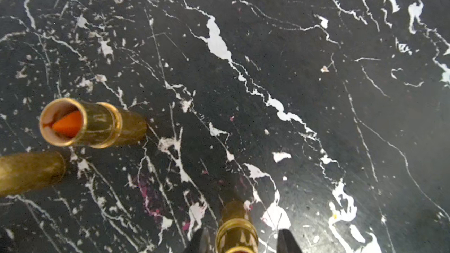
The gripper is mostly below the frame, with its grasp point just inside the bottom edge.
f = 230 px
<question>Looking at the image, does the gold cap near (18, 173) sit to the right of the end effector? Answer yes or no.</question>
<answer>No</answer>
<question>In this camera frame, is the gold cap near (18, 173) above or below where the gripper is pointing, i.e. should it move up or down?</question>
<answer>Up</answer>
